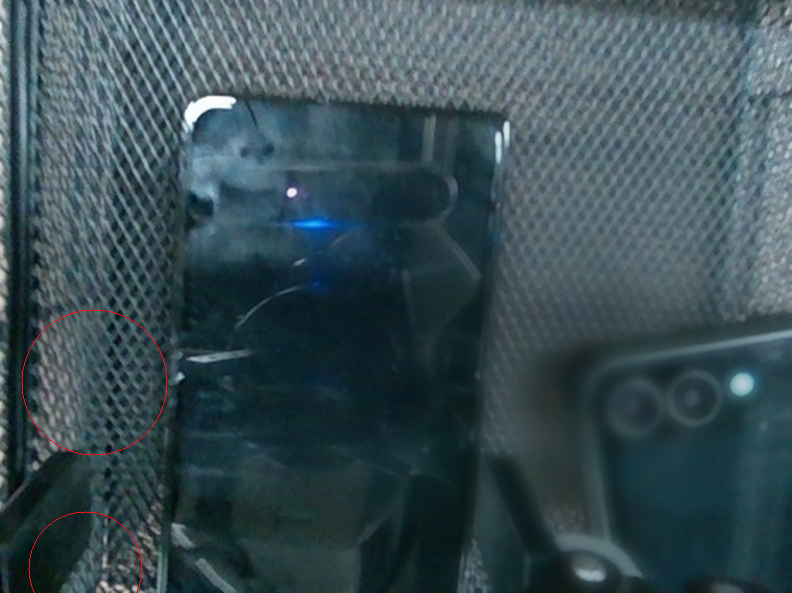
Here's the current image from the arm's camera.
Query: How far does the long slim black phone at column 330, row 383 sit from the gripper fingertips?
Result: 33 millimeters.
